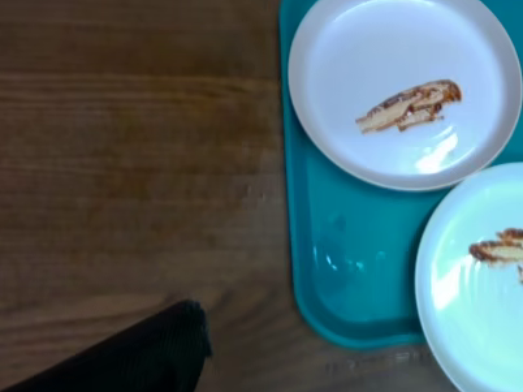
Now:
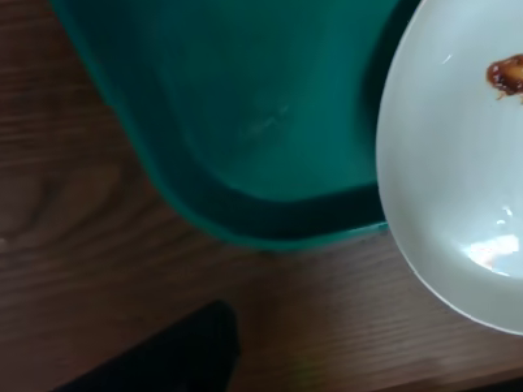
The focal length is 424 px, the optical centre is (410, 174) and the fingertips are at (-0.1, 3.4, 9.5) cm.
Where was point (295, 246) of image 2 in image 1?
[359, 347]
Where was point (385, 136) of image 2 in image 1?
[417, 274]
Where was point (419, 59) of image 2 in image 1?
[436, 237]
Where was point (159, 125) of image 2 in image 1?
[306, 262]
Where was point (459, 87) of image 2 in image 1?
[456, 255]
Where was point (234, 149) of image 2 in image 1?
[336, 285]
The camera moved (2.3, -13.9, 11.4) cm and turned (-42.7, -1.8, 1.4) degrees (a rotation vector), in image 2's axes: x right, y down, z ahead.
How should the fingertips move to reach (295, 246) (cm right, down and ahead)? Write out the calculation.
Same point in image 1: (359, 347)
Lens distortion: small
Without the rotation = (359, 347) rotated by (42.7, 1.8, -1.4) degrees = (374, 16)
Parallax in y = 16 − 246 = -230 px
Pixels from centre = 16 − 174 = -158 px
Depth = (focal length × move down − pixels from centre × move ahead) / parallax = (424 × (-13.9) − (-158) × 11.4) / (-230) = (-5893.6 − (-1801.2)) / (-230) = -4092.4 / (-230) = 17.8 cm
Right of the camera = (x − centre x) × depth / focal length = (295 − 410) × 17.8 / 424 = -4.8 cm
Down from the camera = (y − centre y) × depth / focal length = (246 − 174) × 17.8 / 424 = 3.0 cm
From the fingertips = (right, down, depth) − fingertips = (-4.8, 3.0, 17.8) − (-0.1, 3.4, 9.5) = (-4.7, -0.4, 8.3) cm
Between the fingers? no
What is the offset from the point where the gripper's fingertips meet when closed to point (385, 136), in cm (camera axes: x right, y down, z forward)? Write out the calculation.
Same point in image 1: (417, 274)
Lens distortion: small
Without the rotation = (417, 274) rotated by (42.7, 1.8, -1.4) degrees = (431, -66)
Parallax in y = -66 − 136 = -202 px
Pixels from centre = -66 − 174 = -240 px
Depth = (focal length × move down − pixels from centre × move ahead) / parallax = (424 × (-13.9) − (-240) × 11.4) / (-202) = (-5893.6 − (-2736)) / (-202) = -3157.6 / (-202) = 15.6 cm
Right of the camera = (x − centre x) × depth / focal length = (385 − 410) × 15.6 / 424 = -0.9 cm
Down from the camera = (y − centre y) × depth / focal length = (136 − 174) × 15.6 / 424 = -1.4 cm
From the fingertips = (right, down, depth) − fingertips = (-0.9, -1.4, 15.6) − (-0.1, 3.4, 9.5) = (-0.8, -4.8, 6.1) cm
Between the fingers? no
